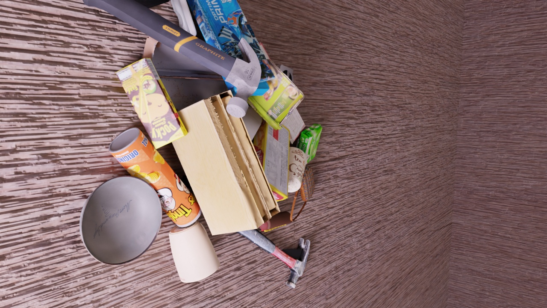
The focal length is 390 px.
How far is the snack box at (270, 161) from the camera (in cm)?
92.9
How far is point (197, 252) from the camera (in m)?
0.768
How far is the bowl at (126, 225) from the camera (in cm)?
67.5
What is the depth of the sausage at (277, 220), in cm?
101.0
